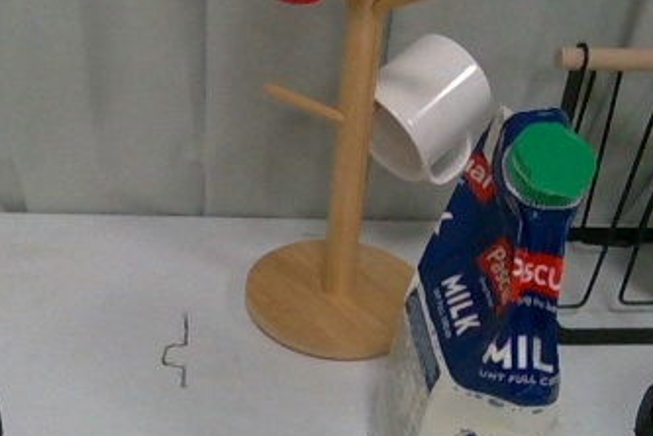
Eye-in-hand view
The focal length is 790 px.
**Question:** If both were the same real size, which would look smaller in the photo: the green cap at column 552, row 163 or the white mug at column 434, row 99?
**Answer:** The white mug

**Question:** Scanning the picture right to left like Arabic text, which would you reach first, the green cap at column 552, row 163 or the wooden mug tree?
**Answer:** The green cap

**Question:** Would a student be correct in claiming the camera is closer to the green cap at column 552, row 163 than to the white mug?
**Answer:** Yes

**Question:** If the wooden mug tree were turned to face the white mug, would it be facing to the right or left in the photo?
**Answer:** Right

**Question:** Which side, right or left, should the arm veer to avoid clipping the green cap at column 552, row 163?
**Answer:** Left

